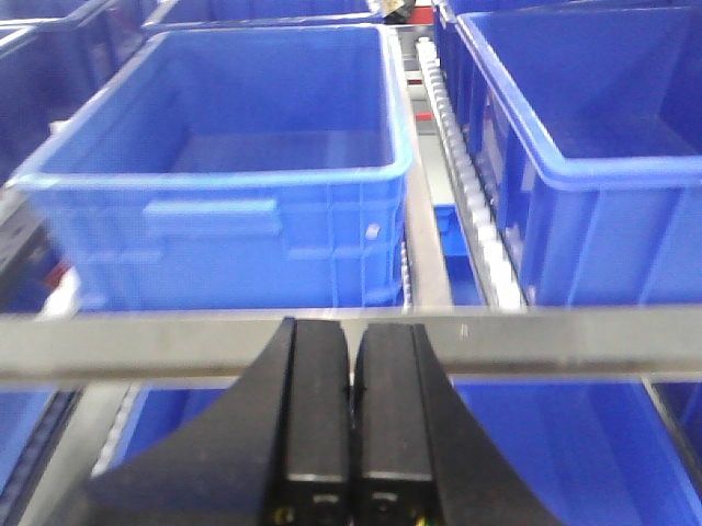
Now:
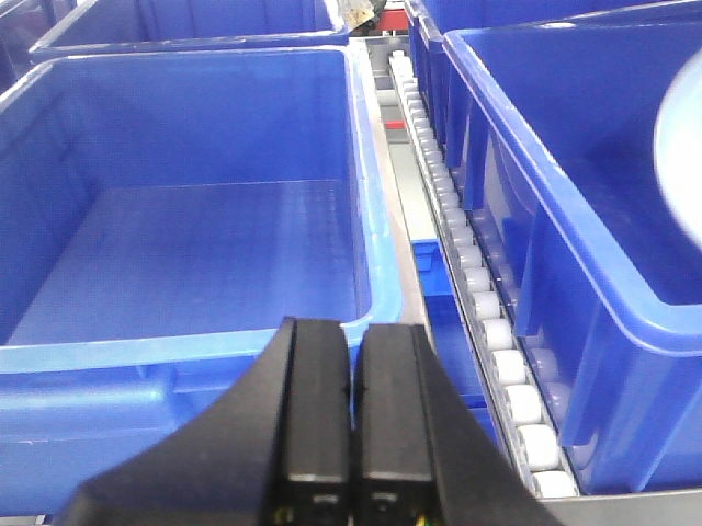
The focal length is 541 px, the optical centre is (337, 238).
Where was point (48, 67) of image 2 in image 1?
[163, 37]
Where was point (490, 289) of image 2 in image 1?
[484, 206]
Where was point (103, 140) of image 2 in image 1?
[195, 96]
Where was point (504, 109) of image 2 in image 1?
[494, 65]
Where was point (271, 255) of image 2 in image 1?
hidden
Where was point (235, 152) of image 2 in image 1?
[293, 108]
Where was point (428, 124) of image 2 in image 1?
[445, 94]
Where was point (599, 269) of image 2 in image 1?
[534, 147]
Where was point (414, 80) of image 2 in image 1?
[436, 61]
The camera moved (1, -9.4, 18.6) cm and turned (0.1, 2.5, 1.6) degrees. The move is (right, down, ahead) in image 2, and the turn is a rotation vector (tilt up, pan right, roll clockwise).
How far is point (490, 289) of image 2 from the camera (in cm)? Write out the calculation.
Match in image 1: (484, 206)
Lens distortion: small
Corrected for the turn = (484, 206) rotated by (-0.1, -2.5, -1.6) degrees = (458, 204)
Shift in y = 204 - 289 = -85 px
Pixels from centre = 204 - 238 = -34 px
Depth = (focal length * move down - pixels from centre * move ahead) / shift = (541 * (-9.4) - (-34) * 18.6) / (-85) = (-5085.4 - (-632.4)) / (-85) = -4453 / (-85) = 52.4 cm
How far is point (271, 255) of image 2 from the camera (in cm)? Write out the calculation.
Match in image 1: hidden, so can't triangulate
Estimated depth: about 55.0 cm
